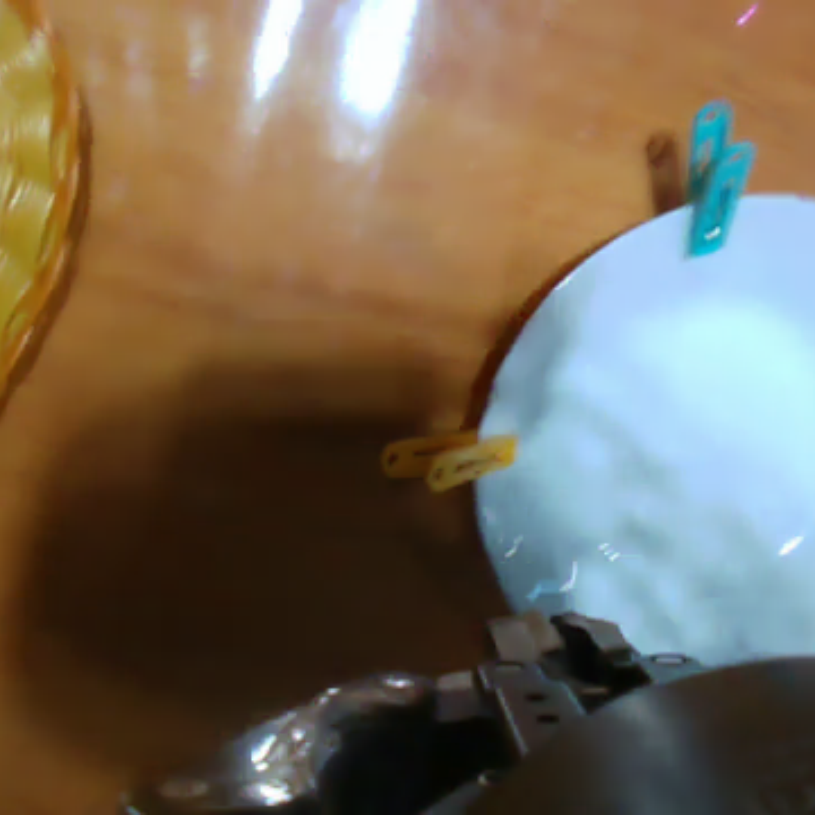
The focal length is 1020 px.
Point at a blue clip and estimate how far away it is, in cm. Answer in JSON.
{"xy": [718, 168], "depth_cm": 38.0}
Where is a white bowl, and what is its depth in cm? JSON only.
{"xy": [750, 429], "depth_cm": 44.1}
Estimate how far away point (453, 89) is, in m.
0.392
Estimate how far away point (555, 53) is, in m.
0.395
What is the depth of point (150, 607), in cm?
42.0
